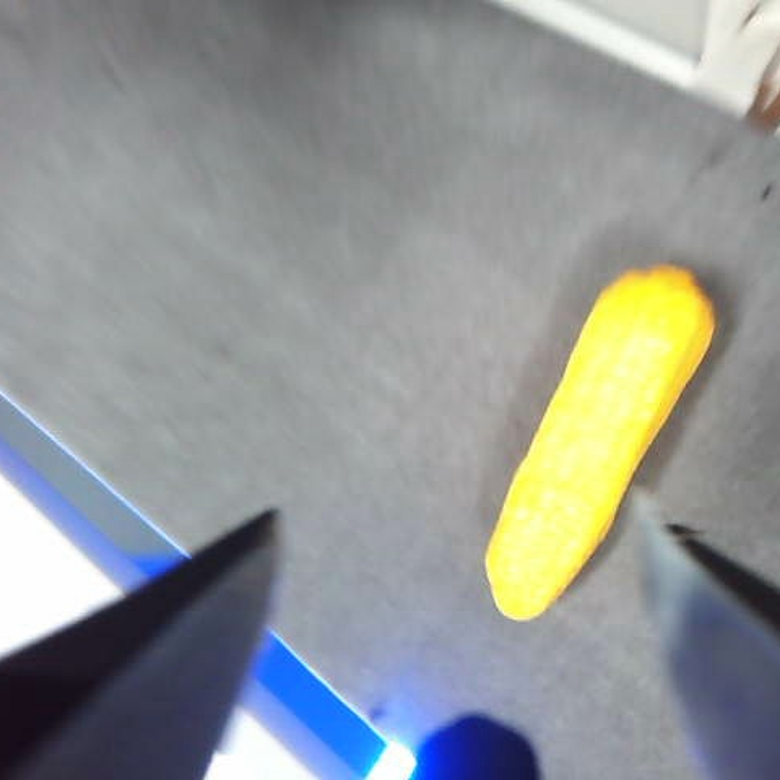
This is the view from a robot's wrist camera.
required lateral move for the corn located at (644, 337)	Right
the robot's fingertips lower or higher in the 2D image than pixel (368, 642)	Higher
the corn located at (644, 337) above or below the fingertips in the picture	Above
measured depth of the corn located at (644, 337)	9.7 in
